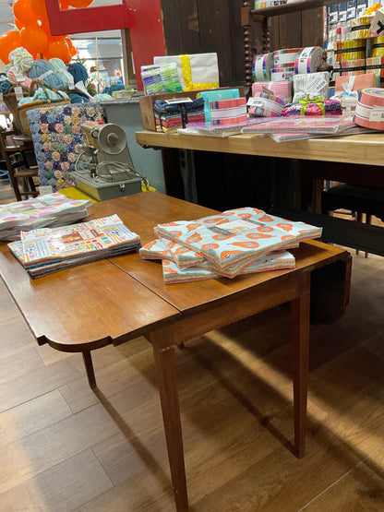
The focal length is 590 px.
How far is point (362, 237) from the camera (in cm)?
249.3
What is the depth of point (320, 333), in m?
2.629
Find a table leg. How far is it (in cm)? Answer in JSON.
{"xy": [300, 363], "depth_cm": 186.1}
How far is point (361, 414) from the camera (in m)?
2.135
